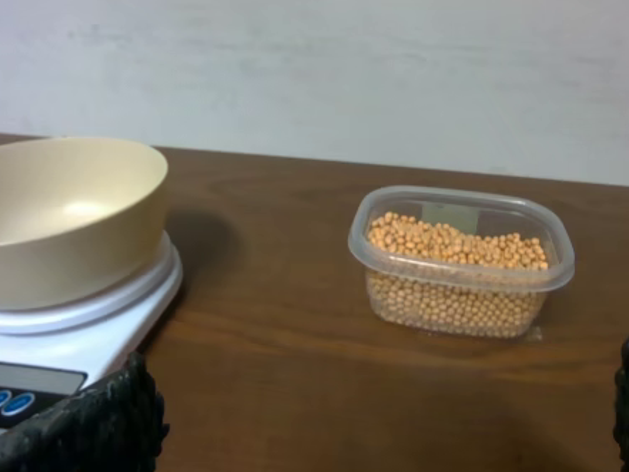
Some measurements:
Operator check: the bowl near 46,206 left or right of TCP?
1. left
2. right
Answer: 1. left
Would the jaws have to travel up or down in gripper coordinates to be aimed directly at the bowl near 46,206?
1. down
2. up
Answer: 1. down
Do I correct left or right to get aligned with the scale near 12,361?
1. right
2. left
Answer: 2. left
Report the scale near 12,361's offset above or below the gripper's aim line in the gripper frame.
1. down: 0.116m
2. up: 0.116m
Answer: 1. down: 0.116m
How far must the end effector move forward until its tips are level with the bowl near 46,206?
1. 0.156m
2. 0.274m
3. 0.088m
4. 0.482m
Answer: 2. 0.274m
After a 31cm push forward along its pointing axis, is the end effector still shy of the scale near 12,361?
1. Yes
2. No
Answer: 2. No
